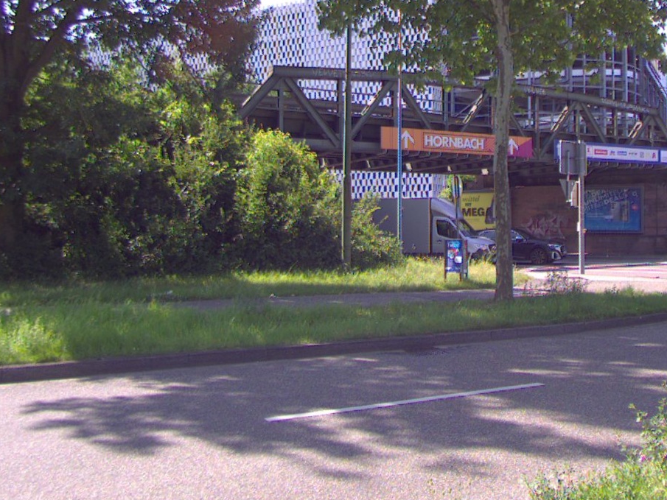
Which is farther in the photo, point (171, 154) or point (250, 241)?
point (171, 154)

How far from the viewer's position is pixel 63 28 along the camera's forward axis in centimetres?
2003

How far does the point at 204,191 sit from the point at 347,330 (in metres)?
12.7

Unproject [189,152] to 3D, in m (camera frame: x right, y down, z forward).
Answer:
(-4.69, -3.08, 24.10)

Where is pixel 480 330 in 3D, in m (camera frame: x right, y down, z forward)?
(2.19, 1.15, 10.80)

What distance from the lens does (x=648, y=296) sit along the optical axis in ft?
45.2

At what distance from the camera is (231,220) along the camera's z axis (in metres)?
22.3

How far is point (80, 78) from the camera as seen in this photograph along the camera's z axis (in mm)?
16759

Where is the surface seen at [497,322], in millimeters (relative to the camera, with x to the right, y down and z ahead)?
(2515, 1063, 11028)

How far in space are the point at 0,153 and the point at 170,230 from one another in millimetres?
4681

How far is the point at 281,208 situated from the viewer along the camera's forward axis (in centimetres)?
2257

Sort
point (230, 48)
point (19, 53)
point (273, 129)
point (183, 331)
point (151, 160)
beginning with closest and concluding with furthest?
point (183, 331) → point (230, 48) → point (19, 53) → point (151, 160) → point (273, 129)

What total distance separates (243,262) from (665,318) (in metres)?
12.6

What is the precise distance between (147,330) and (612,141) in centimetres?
3577

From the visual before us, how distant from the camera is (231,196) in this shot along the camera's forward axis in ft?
75.6

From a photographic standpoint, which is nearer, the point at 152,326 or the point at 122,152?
the point at 152,326

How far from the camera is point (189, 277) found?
18980mm

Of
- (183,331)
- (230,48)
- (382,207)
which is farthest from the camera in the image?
(382,207)

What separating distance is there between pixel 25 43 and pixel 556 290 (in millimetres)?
14248

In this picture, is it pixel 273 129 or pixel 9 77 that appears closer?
pixel 9 77

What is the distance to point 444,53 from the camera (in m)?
15.3

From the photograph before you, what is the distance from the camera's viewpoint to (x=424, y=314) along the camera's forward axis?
1129cm

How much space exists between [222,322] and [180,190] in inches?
475
